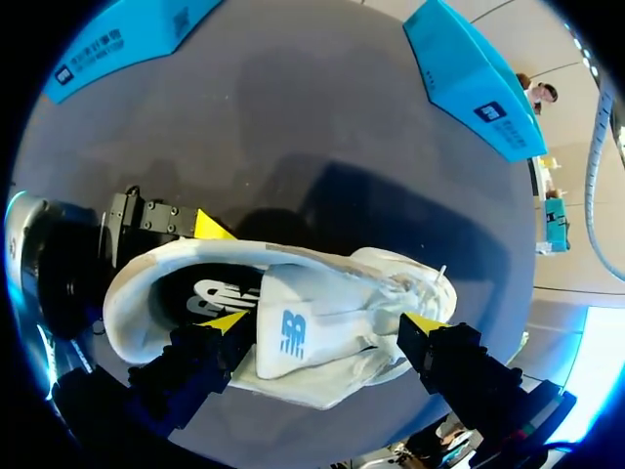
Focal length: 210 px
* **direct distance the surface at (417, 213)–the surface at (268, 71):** 0.25 metres
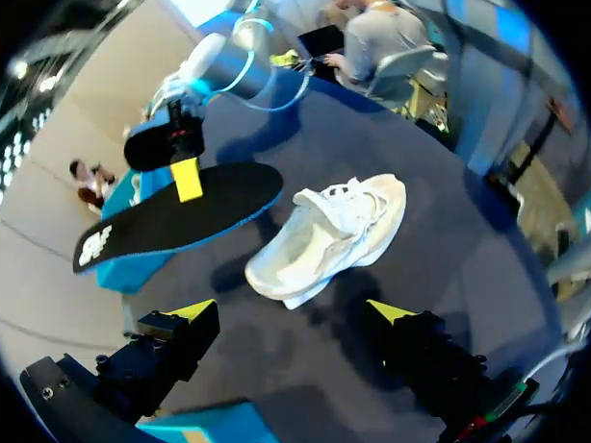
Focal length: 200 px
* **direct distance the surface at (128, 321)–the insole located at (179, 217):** 0.63 metres
